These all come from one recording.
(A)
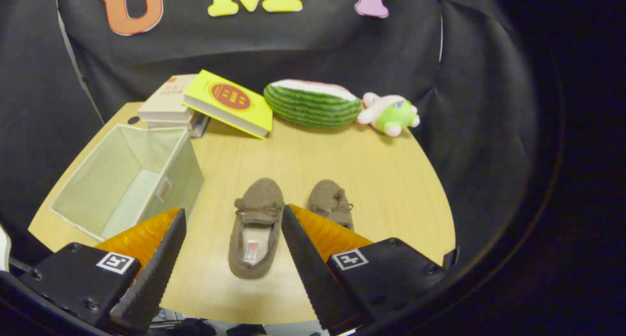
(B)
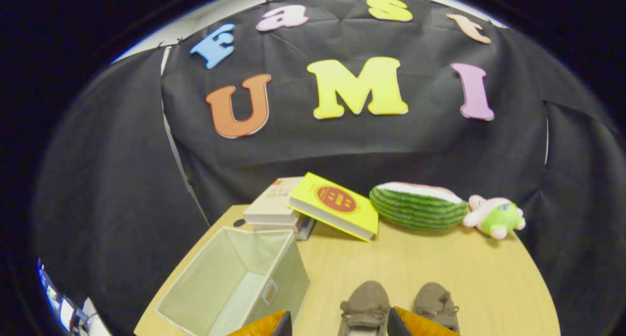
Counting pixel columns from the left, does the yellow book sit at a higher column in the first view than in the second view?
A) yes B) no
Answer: B) no
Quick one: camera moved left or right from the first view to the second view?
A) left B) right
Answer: A) left
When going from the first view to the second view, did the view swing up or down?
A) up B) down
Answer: A) up
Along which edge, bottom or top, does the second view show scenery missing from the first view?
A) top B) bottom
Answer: A) top
